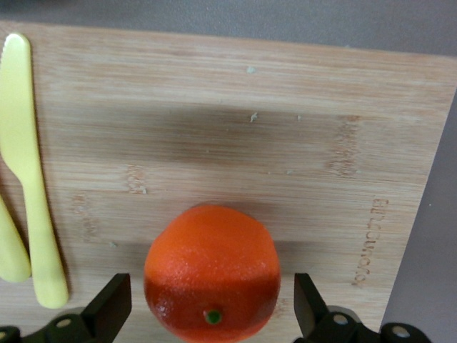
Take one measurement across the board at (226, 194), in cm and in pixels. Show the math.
Actual size ≈ 23.0 cm
Edges: (46, 180), (417, 209)
Size in pixels = sqrt((417 - 46)^2 + (209 - 180)^2) = 372 px
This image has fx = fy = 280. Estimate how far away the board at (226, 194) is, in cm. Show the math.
Distance from the camera = focal length * actual size / size in pixels = 280 * 23.0 / 372 = 17.3 cm
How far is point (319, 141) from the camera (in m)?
0.158
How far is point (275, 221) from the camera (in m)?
0.175
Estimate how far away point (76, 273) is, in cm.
18.8
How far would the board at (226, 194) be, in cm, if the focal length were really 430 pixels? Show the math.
Distance from the camera = focal length * actual size / size in pixels = 430 * 23.0 / 372 = 26.6 cm
